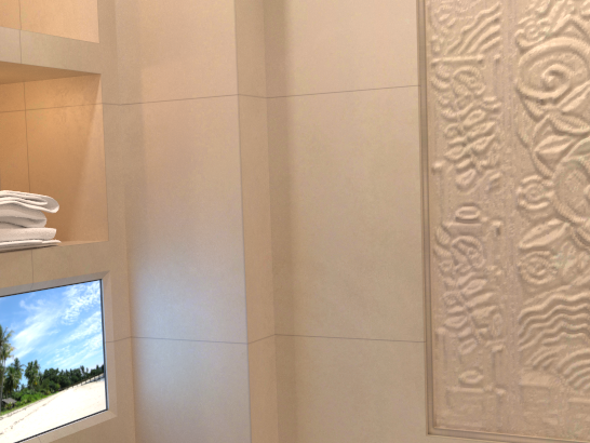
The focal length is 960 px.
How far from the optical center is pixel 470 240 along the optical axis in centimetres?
238

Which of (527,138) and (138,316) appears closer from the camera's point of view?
(527,138)

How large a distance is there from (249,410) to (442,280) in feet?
1.97

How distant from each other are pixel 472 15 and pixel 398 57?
0.20 metres

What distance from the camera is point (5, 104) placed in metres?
2.69

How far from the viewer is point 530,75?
2.30m

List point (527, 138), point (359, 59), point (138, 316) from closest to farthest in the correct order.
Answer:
point (527, 138) < point (359, 59) < point (138, 316)

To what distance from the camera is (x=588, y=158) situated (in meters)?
2.25

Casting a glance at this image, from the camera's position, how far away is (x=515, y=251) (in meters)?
2.33

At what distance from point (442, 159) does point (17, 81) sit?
118cm

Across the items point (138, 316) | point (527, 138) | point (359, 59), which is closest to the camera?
point (527, 138)

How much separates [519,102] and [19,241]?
4.04 ft

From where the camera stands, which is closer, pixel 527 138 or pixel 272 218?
pixel 527 138

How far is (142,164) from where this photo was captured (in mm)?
2588

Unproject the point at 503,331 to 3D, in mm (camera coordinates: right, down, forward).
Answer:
(507, 268, 2353)

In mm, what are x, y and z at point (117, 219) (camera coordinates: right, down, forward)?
(-484, -4, 2592)

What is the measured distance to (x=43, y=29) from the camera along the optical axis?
2.61 meters

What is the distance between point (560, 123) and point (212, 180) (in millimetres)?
870

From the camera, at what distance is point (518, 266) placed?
2328mm

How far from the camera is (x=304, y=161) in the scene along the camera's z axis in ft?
8.33

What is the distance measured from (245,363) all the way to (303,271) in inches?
11.4

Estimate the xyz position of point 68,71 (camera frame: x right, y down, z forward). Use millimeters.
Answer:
(-583, -385, 2462)
